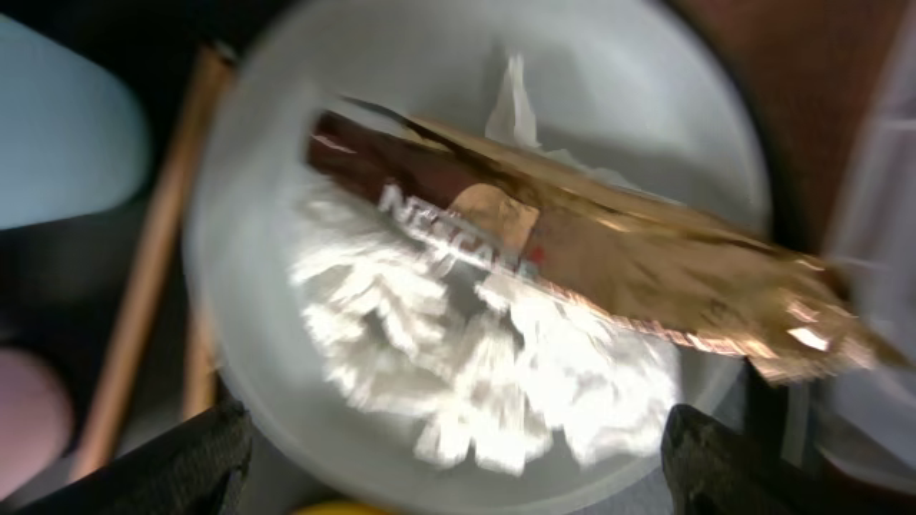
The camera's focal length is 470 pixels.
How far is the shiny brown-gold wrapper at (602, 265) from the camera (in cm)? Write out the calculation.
Actual size ~ 3.8 cm
Opposite edges: (588, 305), (630, 192)
Size in the image = sqrt((630 - 588)**2 + (305 - 192)**2) = 121 px
Depth = focal length * actual size / size in the image = 470 * 3.8 / 121 = 14.8 cm
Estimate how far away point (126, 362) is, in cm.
19.6
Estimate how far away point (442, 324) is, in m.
0.17
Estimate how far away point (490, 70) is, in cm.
16.9
